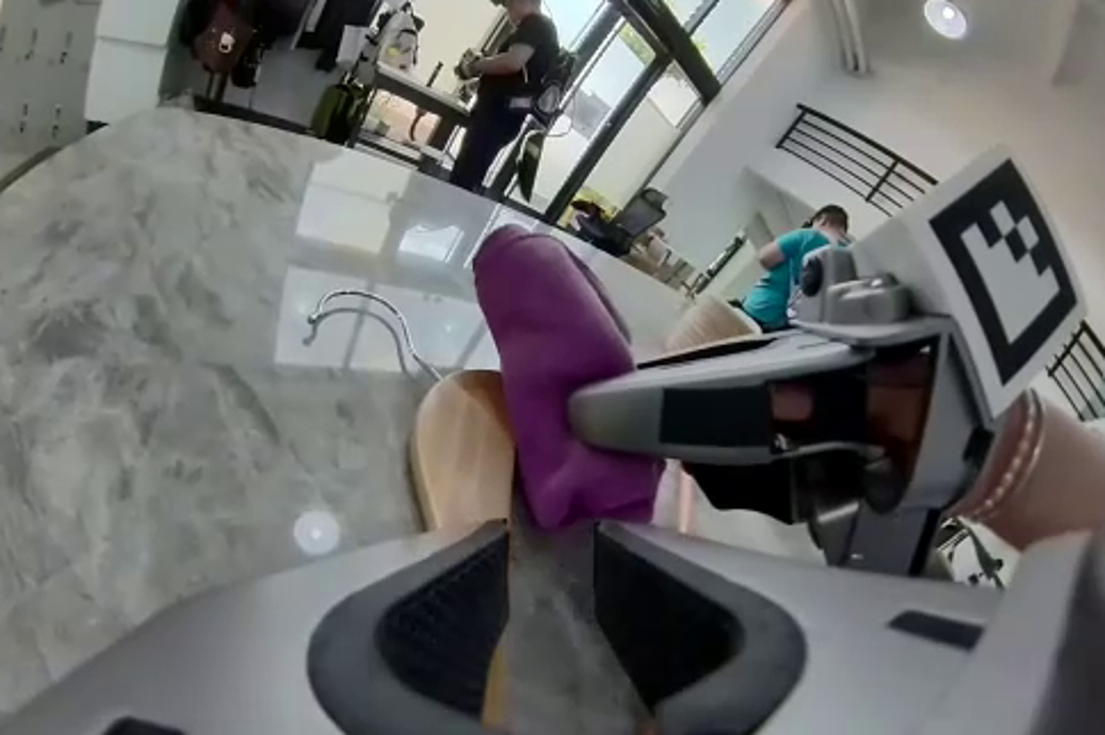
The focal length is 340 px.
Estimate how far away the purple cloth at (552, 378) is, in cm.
14.4
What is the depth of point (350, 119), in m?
1.911
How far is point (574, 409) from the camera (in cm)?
13.6
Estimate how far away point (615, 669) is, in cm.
10.3
